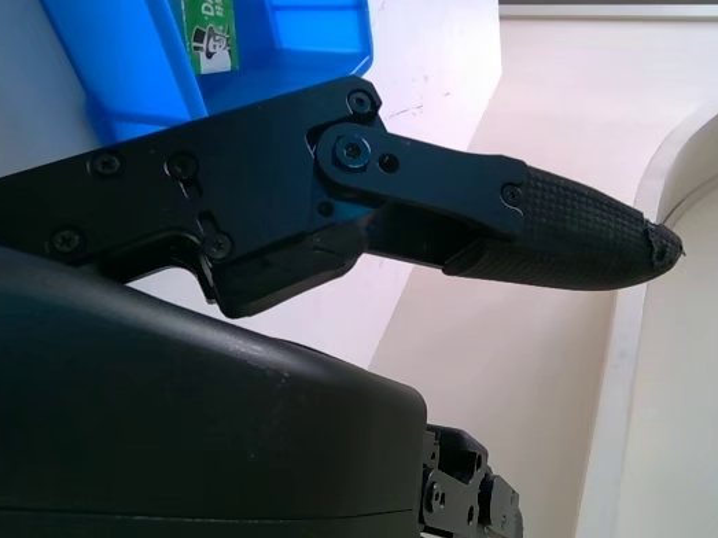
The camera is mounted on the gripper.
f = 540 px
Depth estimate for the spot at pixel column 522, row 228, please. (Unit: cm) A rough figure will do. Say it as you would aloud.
Nine centimetres.
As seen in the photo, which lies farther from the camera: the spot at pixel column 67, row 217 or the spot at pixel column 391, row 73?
The spot at pixel column 391, row 73.
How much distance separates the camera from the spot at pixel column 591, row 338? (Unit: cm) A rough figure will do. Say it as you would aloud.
Eighty-two centimetres.
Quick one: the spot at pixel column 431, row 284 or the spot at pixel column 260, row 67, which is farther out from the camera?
The spot at pixel column 431, row 284.
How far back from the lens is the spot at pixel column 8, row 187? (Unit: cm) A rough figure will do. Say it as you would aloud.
Eight centimetres.
